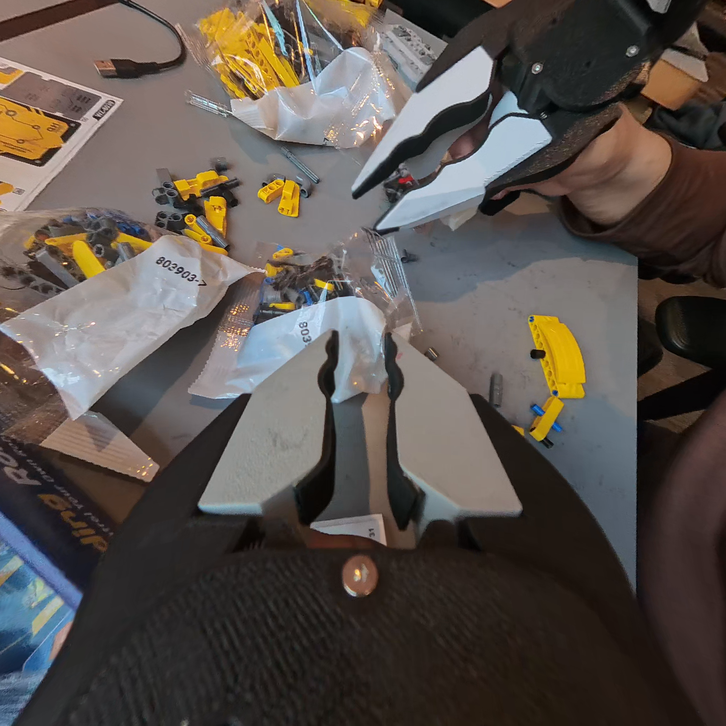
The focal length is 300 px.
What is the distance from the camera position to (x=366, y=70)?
24.4 centimetres

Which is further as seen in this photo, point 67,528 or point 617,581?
point 67,528

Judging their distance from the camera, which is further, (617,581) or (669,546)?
(669,546)

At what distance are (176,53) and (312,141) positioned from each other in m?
0.160

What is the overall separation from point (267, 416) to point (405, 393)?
1.63 inches

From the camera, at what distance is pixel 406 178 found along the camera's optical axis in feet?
0.879

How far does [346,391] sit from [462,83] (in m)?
0.185

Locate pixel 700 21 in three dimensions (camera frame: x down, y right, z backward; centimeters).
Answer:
(-82.4, 81.5, -73.6)

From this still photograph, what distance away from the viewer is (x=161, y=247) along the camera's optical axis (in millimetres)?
162

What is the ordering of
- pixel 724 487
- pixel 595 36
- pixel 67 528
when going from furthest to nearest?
pixel 724 487 → pixel 595 36 → pixel 67 528

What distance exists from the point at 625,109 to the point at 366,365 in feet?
0.800

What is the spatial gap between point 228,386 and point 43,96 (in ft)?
0.882

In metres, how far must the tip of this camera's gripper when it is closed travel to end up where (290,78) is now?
0.262

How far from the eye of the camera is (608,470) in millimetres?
219

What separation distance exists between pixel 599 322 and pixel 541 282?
0.208 ft

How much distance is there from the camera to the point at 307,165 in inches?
10.48

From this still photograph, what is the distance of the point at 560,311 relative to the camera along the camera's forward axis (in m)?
0.272

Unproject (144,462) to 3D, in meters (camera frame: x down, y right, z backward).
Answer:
(0.046, -0.102, -0.143)

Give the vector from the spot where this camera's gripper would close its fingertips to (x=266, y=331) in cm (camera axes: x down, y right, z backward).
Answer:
(-0.3, -5.3, -1.8)

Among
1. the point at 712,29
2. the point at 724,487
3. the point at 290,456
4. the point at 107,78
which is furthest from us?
the point at 712,29

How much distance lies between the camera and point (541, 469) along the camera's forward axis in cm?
7.2

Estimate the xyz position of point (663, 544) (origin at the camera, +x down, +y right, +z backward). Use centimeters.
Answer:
(14.2, 23.5, -23.8)

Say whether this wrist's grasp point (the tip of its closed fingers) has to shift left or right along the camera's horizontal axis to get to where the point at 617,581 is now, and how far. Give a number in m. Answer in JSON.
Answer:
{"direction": "right", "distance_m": 0.044}

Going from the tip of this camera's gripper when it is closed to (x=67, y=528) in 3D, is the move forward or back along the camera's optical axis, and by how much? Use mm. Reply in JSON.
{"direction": "back", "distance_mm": 46}

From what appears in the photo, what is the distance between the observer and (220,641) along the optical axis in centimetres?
4.3

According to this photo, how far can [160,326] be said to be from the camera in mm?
142

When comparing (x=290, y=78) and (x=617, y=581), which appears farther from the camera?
(x=290, y=78)
